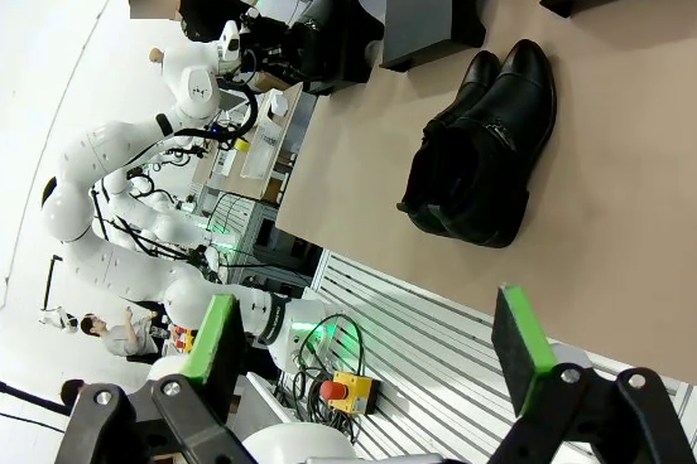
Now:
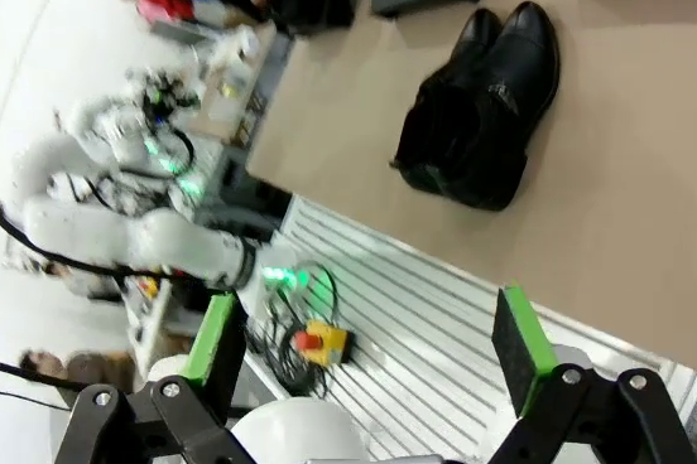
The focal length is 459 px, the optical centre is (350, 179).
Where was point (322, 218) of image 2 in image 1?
[350, 272]
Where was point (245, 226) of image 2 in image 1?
[281, 285]
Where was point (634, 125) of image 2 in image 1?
[630, 150]
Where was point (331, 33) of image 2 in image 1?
[350, 88]
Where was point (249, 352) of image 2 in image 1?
[278, 403]
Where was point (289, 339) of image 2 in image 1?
[318, 391]
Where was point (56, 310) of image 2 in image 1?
[93, 367]
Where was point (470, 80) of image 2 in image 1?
[469, 120]
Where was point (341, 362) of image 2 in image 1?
[367, 411]
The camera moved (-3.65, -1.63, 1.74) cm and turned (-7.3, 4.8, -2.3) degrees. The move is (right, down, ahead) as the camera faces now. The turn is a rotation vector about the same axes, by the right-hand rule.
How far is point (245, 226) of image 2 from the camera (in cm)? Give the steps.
In image 1: (281, 285)
Lens distortion: small
Without the rotation = (281, 285) rotated by (7.3, -4.8, 2.3) degrees = (240, 222)
Disparity in x = 240 - 245 = -5 px, too small to triangulate
Depth by eye: about 229.6 cm
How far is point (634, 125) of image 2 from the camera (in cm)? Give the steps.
In image 1: (630, 150)
Lens distortion: too large to triangulate
Depth by eye: about 38.9 cm
